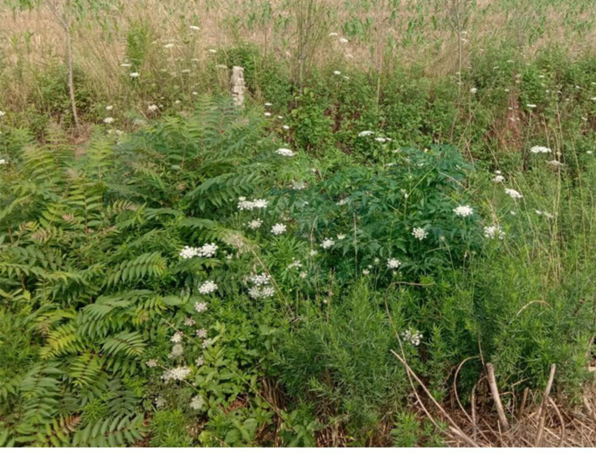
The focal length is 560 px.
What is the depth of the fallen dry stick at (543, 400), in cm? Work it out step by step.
Edge pixels: (552, 363), (536, 446)
Actual size ≈ 36.3 cm
Apparent size = sqrt((552 - 536)^2 + (446 - 363)^2) = 85 px
Distance from the camera = focal length * actual size / apparent size = 560 * 36.3 / 85 = 239.2 cm
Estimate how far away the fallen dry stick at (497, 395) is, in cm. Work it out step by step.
Edge pixels: (487, 362), (505, 429)
Actual size ≈ 30.5 cm
Apparent size = sqrt((505 - 487)^2 + (429 - 362)^2) = 69 px
Distance from the camera = focal length * actual size / apparent size = 560 * 30.5 / 69 = 247.5 cm
